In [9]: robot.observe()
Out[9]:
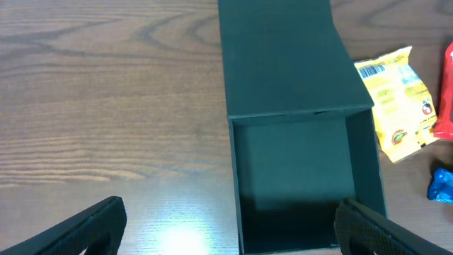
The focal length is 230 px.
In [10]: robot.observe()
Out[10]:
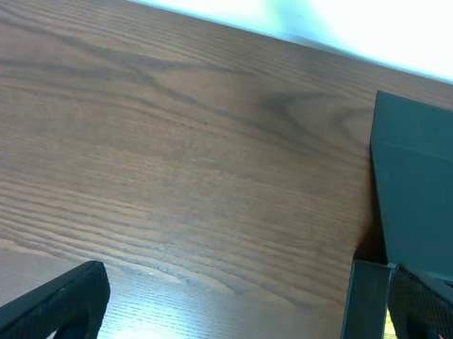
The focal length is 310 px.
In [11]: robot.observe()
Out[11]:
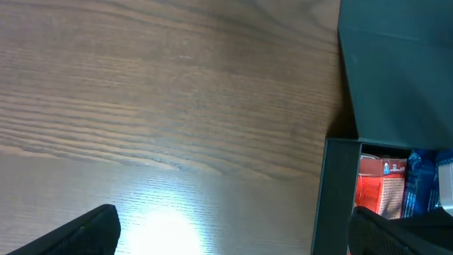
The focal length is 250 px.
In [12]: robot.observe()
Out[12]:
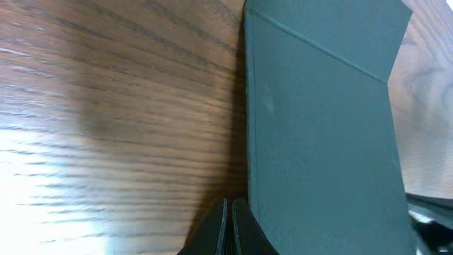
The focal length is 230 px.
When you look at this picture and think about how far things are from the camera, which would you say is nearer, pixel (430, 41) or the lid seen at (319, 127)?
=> the lid seen at (319, 127)
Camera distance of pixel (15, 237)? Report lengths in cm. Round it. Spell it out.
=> eleven centimetres
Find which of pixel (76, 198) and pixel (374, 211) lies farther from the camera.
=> pixel (374, 211)
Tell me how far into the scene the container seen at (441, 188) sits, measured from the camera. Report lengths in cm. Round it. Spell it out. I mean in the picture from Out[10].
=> thirty-eight centimetres
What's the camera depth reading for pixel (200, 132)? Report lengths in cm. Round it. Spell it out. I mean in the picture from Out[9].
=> thirty-nine centimetres
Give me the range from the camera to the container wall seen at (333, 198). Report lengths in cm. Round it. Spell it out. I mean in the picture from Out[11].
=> thirty-three centimetres
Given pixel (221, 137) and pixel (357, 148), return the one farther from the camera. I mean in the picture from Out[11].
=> pixel (221, 137)
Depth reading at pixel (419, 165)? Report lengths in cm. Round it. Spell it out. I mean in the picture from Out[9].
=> thirty-eight centimetres
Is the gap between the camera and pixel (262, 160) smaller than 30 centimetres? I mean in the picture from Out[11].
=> no
